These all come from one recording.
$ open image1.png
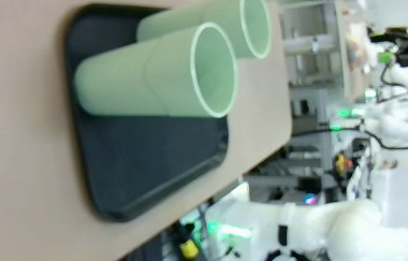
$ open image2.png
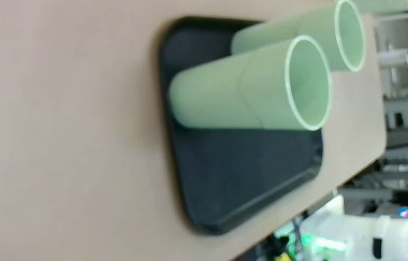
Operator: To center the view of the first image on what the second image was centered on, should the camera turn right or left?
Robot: left
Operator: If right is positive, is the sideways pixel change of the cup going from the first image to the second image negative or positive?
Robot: positive
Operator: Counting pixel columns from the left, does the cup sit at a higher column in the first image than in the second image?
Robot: no
